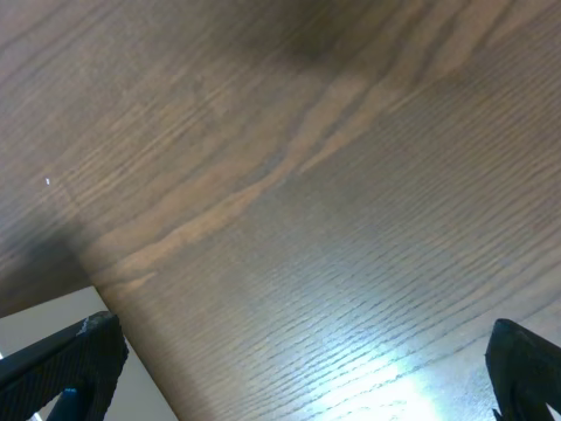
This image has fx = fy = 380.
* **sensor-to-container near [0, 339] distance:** 227 mm
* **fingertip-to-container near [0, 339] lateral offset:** left 182 mm
